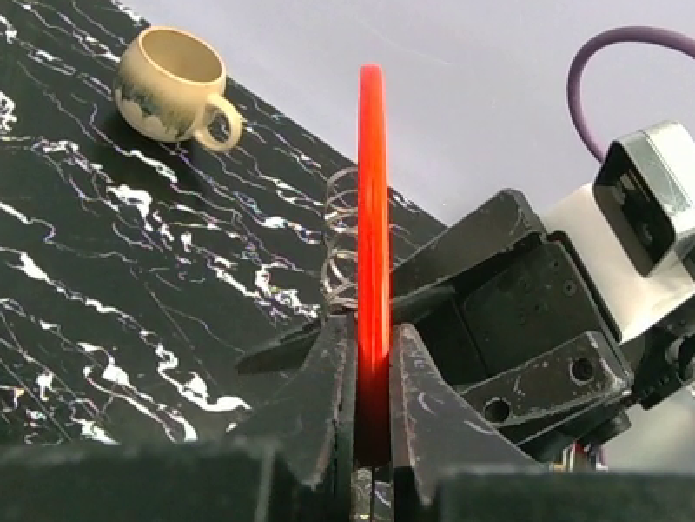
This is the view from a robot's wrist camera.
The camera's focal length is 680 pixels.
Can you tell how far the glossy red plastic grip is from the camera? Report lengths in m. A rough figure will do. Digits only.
0.14
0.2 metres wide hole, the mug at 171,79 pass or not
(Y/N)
Y
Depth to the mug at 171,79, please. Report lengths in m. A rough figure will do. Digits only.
0.62
